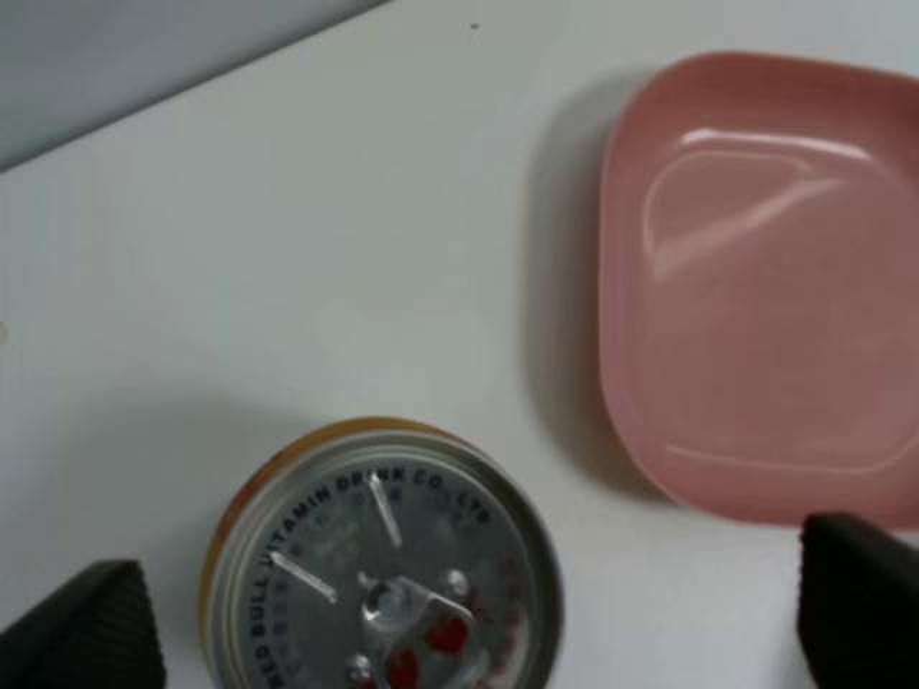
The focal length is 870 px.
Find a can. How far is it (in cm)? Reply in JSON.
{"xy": [381, 576], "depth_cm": 14.2}
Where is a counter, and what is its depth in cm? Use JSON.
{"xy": [289, 214], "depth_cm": 23.4}
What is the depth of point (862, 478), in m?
0.253
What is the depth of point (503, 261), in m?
0.245
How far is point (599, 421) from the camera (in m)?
0.243
